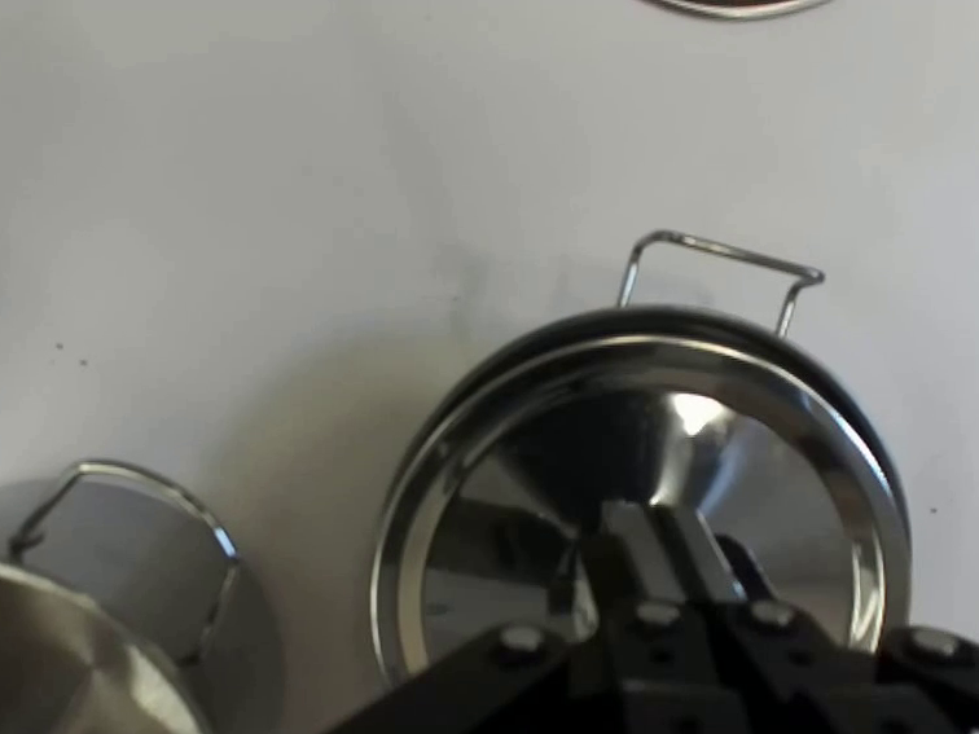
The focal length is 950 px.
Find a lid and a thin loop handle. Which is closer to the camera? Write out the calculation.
Lid: pixel (653, 405), depth ≈ 17.8 cm
Thin loop handle: pixel (808, 276), depth ≈ 20.5 cm
Depths: 17.8 < 20.5
Closer to the camera: lid
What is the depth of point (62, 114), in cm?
19.8
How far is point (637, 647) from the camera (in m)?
0.122
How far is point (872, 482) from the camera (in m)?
0.178
